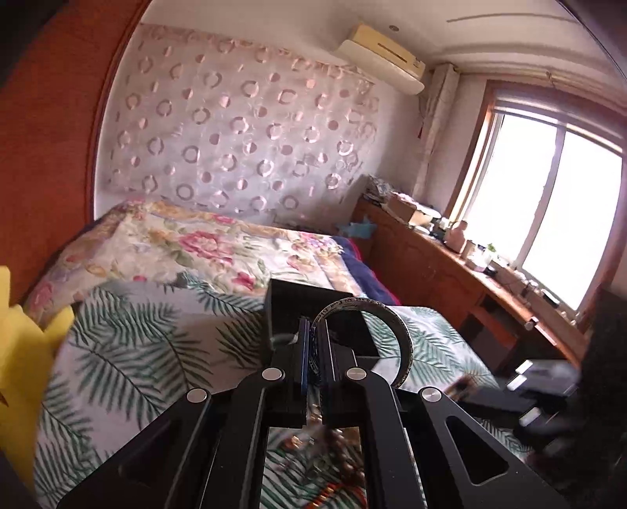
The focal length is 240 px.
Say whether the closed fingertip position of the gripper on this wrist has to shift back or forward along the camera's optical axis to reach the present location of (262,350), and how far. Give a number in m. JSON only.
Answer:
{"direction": "forward", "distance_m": 0.138}

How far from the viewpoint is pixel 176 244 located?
91.3cm

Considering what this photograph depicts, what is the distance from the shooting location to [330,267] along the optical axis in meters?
1.240

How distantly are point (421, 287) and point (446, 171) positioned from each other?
3.704ft

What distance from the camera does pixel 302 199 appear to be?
2.118 m

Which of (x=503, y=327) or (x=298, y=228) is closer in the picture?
(x=503, y=327)

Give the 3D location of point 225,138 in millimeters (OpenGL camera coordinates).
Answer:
(-692, 1018, -1627)

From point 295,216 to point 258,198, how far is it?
383 millimetres

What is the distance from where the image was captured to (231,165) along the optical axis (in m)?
1.766

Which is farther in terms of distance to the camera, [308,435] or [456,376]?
[456,376]

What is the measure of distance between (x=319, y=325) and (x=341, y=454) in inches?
6.49

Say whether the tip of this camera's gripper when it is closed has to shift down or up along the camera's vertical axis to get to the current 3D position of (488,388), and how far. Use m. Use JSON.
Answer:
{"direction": "down", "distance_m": 0.034}

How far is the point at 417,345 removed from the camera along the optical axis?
383 mm

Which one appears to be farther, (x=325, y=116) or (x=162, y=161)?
(x=325, y=116)

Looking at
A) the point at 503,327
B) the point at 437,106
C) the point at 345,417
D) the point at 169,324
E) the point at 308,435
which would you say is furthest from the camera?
the point at 437,106

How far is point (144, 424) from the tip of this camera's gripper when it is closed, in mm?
187

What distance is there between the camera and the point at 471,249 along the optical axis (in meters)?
1.409

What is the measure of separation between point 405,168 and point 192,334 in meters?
2.396

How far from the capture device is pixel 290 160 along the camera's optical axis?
190.5 centimetres

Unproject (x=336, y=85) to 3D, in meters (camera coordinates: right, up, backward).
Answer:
(0.201, 1.548, -1.637)

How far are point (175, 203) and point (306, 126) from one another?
127.4 centimetres

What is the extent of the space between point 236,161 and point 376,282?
4.724 feet

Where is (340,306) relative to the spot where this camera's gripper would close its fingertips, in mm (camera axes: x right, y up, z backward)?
(16, 11, -7)

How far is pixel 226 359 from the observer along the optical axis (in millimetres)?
250

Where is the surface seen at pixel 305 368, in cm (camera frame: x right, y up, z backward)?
(-0.3, -3.8, -8.5)

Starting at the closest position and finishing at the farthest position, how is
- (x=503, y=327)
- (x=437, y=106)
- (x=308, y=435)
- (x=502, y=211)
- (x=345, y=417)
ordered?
(x=345, y=417)
(x=308, y=435)
(x=503, y=327)
(x=502, y=211)
(x=437, y=106)

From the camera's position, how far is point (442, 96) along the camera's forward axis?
158.0 centimetres
